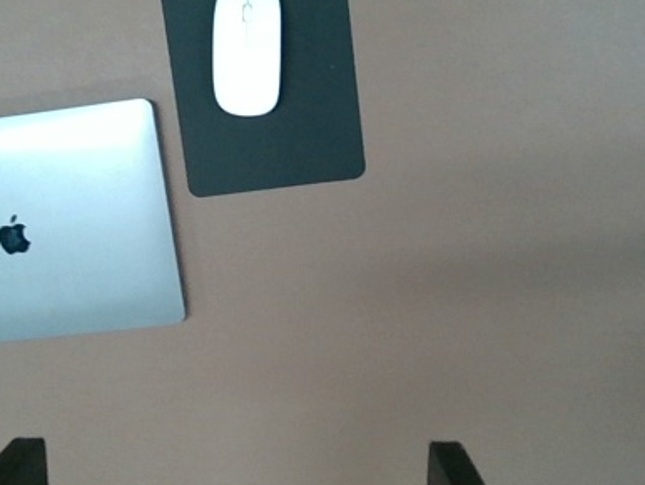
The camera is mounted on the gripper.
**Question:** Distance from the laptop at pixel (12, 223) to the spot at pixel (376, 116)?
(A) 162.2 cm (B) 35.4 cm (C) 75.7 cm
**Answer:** (B)

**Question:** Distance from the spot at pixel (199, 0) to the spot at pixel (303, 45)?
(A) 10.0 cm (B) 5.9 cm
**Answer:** (A)

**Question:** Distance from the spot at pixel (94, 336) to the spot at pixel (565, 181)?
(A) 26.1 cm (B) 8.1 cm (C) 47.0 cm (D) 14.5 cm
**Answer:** (C)

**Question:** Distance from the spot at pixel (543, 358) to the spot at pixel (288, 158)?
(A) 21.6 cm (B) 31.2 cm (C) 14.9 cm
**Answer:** (B)

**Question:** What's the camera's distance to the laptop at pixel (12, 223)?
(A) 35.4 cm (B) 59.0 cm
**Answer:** (B)

